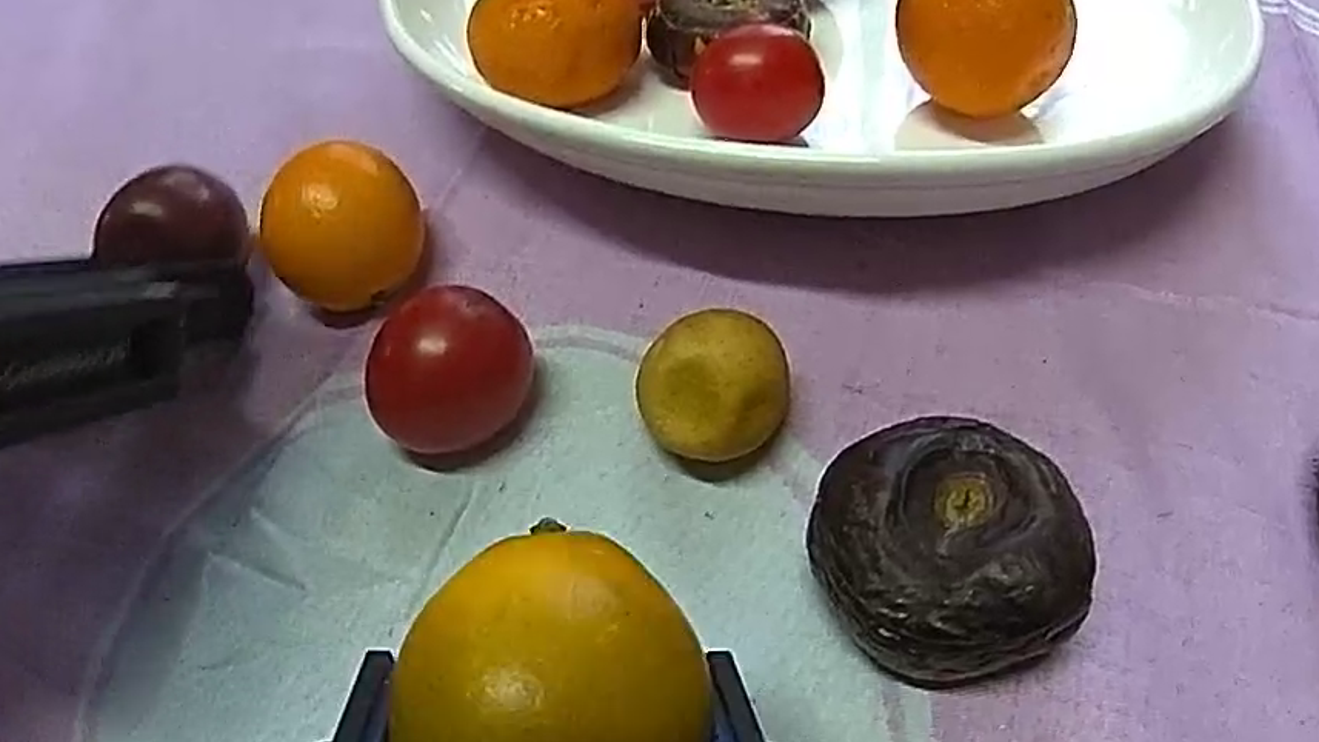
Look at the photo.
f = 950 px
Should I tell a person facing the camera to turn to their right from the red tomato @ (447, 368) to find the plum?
yes
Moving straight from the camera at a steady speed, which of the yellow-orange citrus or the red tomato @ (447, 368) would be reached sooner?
the yellow-orange citrus
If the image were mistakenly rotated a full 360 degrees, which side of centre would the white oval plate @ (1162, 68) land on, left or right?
right
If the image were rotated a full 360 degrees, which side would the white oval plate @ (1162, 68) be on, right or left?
right
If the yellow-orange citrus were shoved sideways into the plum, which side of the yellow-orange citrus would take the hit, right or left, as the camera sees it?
left
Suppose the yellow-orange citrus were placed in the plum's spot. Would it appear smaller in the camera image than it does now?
yes
